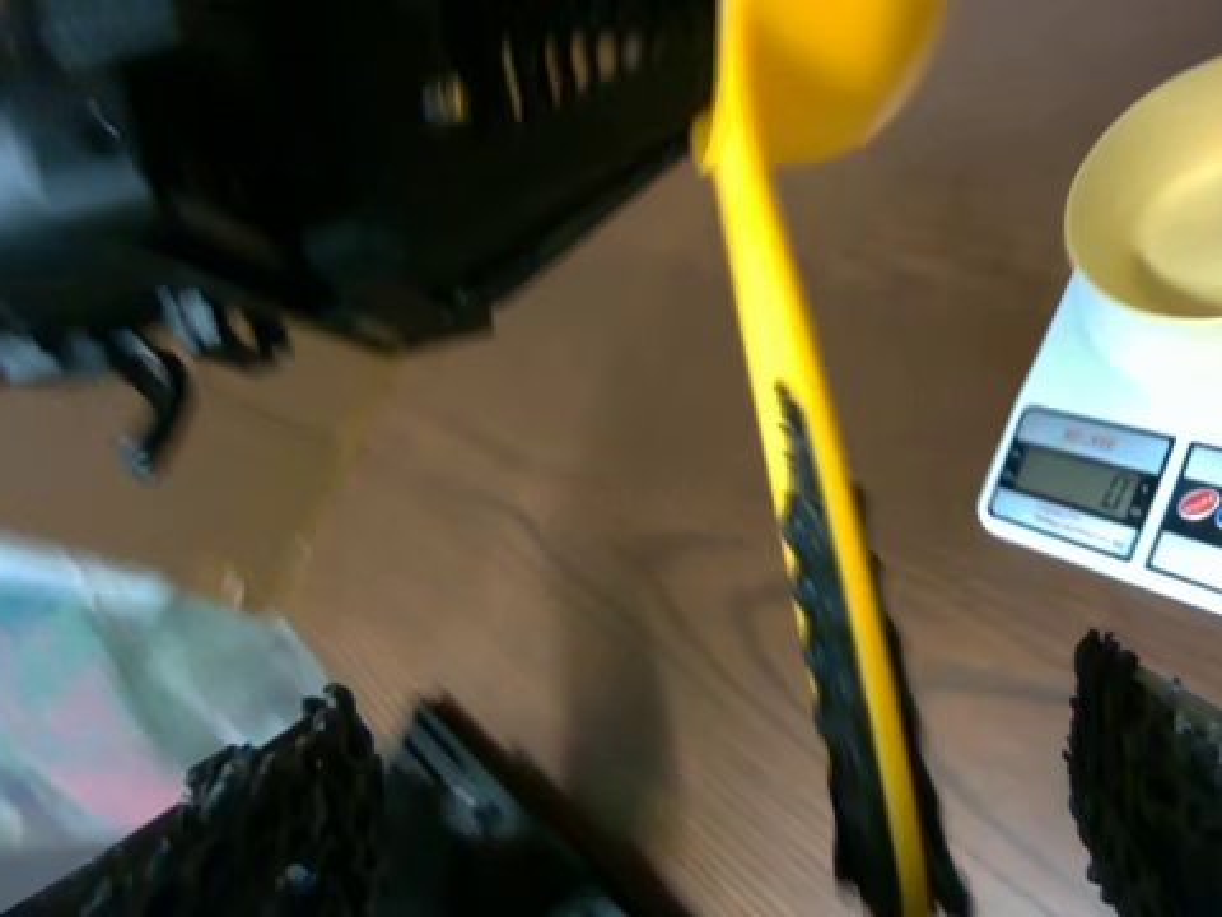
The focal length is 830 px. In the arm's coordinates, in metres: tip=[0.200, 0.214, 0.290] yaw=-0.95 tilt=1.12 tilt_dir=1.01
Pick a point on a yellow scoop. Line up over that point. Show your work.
Yellow scoop: at (818, 72)
Where the gripper would land: (1208, 904)
Gap right in the image ≈ 0.036 m (measured parallel to the ground, though from here the point appears left of the landing spot)
Gap up in the image ≈ 0.070 m
Image right, in the arm's axes = (cos(yaw), sin(yaw)) = (cos(-0.95), sin(-0.95)) = (0.582, -0.813)
Image up, in the arm's axes = (-sin(yaw), cos(yaw)) = (0.813, 0.582)
Move = gap right · image right + gap up · image up = 0.036 · (0.582, -0.813) + 0.070 · (0.813, 0.582) = (0.078, 0.011) m
New position = tip + move = (0.200, 0.214) + (0.078, 0.011) = (0.278, 0.225) m
Length of the move = √(0.078² + 0.011²) = 0.079 m
Lined up before the move (within 0.02 m)? 0.079 ≥ 0.02, so no
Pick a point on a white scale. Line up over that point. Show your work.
White scale: at (1215, 467)
Where the gripper would land: (1208, 904)
Gap right in the image ≈ 0.051 m
Gap up in the image ≈ 0.150 m
Image right, in the arm's axes = (cos(yaw), sin(yaw)) = (cos(-0.95), sin(-0.95)) = (0.582, -0.813)
Image up, in the arm's axes = (-sin(yaw), cos(yaw)) = (0.813, 0.582)
Move = gap right · image right + gap up · image up = 0.051 · (0.582, -0.813) + 0.150 · (0.813, 0.582) = (0.152, 0.046) m
New position = tip + move = (0.200, 0.214) + (0.152, 0.046) = (0.352, 0.260) m
Length of the move = √(0.152² + 0.046²) = 0.159 m
Lined up before the move (within 0.02 m)? 0.159 ≥ 0.02, so no
